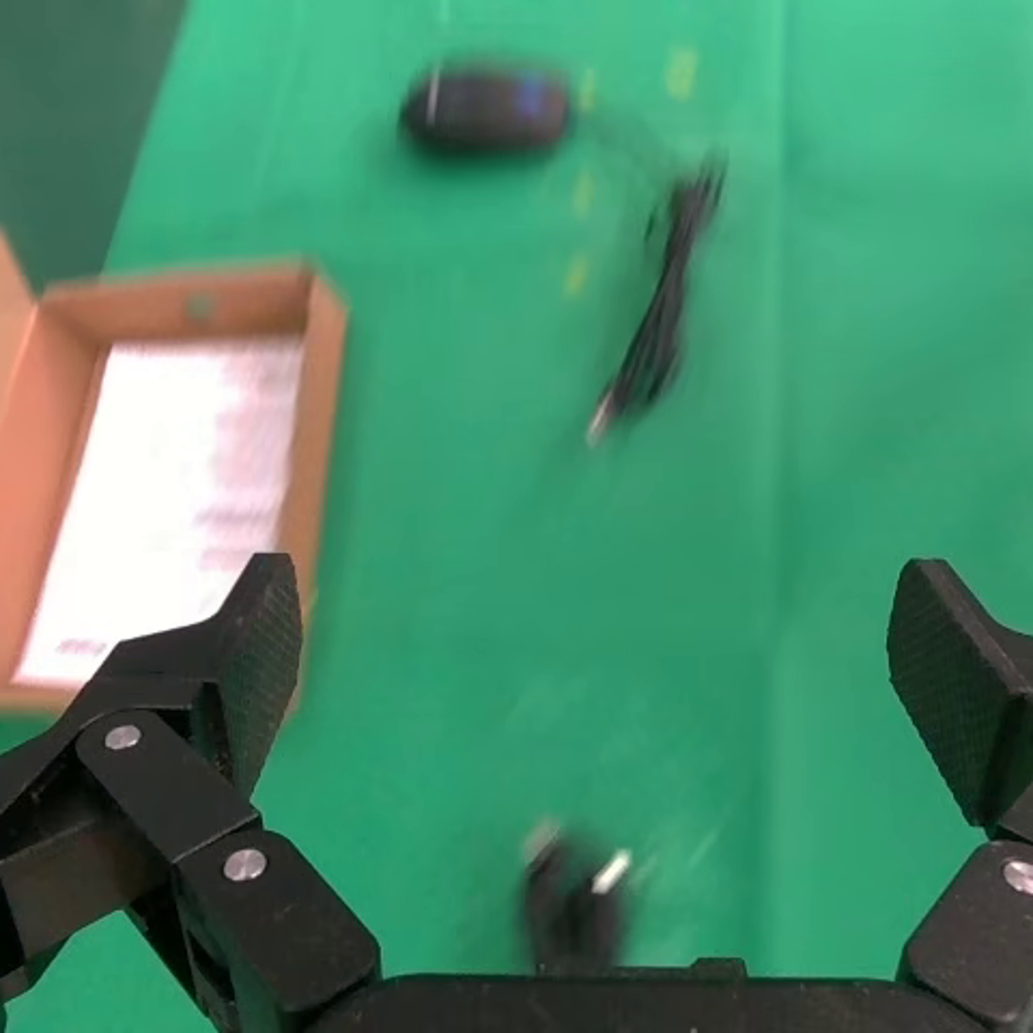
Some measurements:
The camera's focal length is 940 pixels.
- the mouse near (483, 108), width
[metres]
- approximately 0.051 m
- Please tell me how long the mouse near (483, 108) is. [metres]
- approximately 0.098 m
